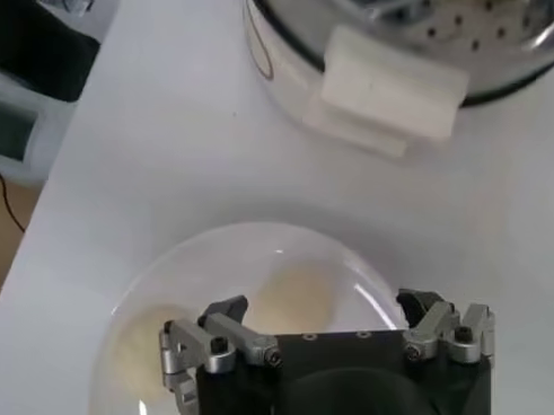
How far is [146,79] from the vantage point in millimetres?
406

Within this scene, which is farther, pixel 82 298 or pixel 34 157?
pixel 34 157

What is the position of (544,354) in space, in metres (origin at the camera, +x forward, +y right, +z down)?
(0.391, 0.301, 0.166)

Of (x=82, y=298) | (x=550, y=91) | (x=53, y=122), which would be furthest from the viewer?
(x=53, y=122)

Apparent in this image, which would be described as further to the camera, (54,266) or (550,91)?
(550,91)

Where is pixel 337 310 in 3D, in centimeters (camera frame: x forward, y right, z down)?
(37.7, 6.3, 10.6)

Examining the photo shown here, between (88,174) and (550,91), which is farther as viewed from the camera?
(550,91)

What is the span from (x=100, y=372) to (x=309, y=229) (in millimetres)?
240

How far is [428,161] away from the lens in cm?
41.5

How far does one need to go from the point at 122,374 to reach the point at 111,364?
0.56 inches

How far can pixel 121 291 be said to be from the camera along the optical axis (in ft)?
1.233

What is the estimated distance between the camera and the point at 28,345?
363 mm

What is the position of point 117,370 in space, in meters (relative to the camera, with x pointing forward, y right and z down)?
(0.359, -0.150, 0.155)

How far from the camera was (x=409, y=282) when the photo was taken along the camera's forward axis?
394 millimetres

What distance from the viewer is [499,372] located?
38.6cm

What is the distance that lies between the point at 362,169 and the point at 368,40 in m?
0.211

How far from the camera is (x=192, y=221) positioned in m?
0.389

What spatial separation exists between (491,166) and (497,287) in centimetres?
14.0

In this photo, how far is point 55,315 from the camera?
0.368 m

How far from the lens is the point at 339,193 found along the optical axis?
15.90 inches

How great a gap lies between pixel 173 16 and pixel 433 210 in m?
0.359

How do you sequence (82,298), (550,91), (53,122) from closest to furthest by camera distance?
1. (82,298)
2. (550,91)
3. (53,122)

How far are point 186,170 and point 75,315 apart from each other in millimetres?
176
